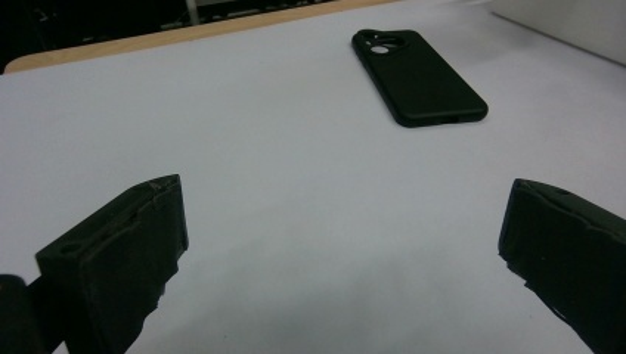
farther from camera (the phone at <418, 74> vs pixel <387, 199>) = The phone at <418, 74>.
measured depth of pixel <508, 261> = 0.088 metres.
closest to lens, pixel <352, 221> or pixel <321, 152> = Pixel <352, 221>.
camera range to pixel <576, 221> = 0.068 metres.
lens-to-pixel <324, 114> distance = 0.264 metres.
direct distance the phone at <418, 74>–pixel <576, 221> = 0.248 metres.
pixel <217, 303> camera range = 0.155 metres.
